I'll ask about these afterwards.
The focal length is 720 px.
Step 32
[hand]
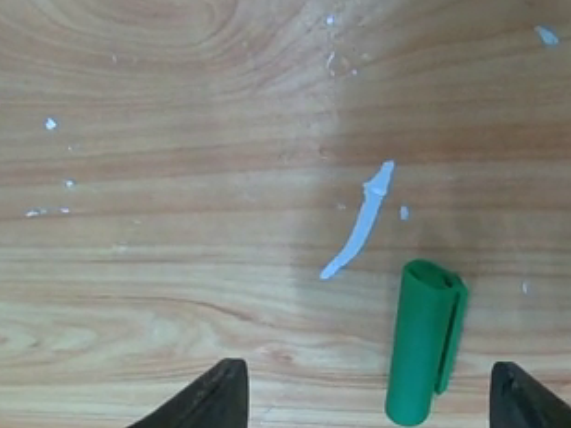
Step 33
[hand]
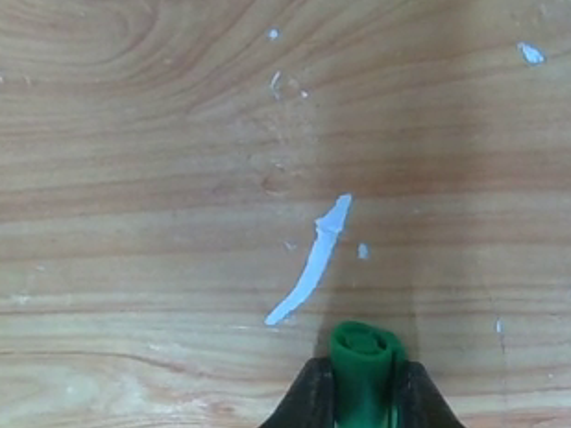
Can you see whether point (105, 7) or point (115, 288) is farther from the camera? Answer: It's point (115, 288).
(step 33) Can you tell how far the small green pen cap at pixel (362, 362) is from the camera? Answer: About 133 mm.
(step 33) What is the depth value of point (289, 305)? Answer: Estimated at 142 mm.
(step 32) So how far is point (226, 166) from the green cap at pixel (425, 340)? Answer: ~58 mm
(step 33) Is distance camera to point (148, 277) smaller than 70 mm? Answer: no
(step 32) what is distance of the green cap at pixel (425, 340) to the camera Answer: Roughly 153 mm from the viewpoint.
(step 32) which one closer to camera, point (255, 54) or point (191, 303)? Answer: That would be point (255, 54).
